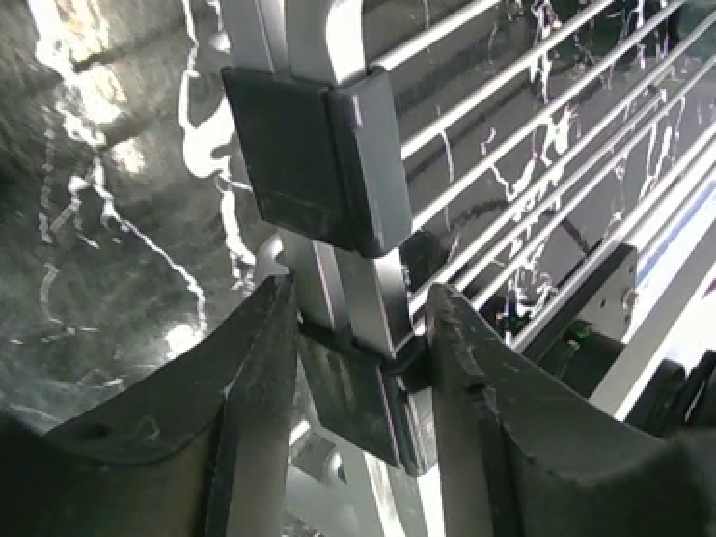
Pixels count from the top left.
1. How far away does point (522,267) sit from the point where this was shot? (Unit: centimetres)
roughly 37.0 cm
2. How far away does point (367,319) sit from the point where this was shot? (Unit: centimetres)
roughly 13.1 cm
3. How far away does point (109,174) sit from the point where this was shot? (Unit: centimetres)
roughly 17.8 cm
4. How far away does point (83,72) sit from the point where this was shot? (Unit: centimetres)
roughly 16.5 cm
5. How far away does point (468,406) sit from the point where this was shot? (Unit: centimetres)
roughly 9.0 cm
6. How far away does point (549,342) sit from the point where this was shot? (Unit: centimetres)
roughly 40.3 cm
